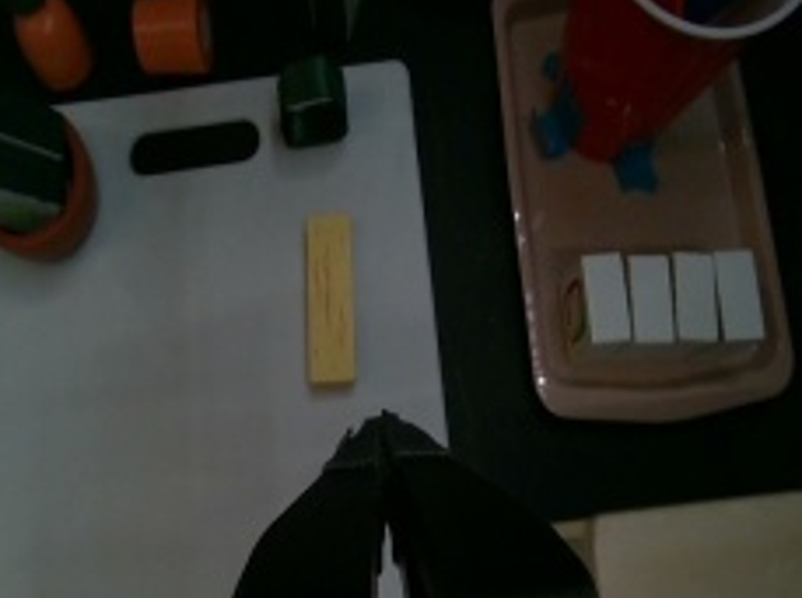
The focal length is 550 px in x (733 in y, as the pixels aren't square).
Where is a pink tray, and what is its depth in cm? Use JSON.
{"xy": [709, 197], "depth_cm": 34.1}
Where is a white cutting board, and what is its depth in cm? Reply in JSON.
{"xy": [145, 407], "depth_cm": 31.8}
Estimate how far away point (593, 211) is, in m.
0.339
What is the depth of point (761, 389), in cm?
31.0
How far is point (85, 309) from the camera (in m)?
0.329
